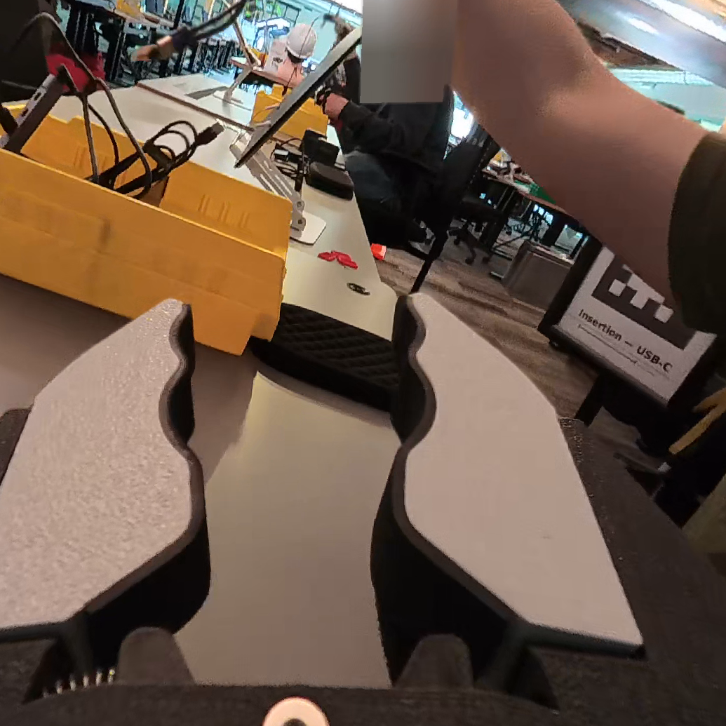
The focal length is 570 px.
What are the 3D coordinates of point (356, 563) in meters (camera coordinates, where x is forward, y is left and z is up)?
(0.335, 0.008, -0.115)

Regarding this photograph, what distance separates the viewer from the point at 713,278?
422 mm

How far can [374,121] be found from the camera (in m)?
2.104

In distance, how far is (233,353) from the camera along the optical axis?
475 millimetres

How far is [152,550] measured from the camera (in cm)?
6.8

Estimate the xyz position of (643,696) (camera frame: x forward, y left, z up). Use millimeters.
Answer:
(62, -27, -33)

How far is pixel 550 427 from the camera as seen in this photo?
0.094 metres

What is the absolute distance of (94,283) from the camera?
431 mm

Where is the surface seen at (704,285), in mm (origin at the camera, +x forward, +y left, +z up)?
(428, -235, 57)

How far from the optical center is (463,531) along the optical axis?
2.97 inches

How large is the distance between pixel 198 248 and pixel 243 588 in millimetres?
252

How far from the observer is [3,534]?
6.7 centimetres

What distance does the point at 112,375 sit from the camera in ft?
0.310
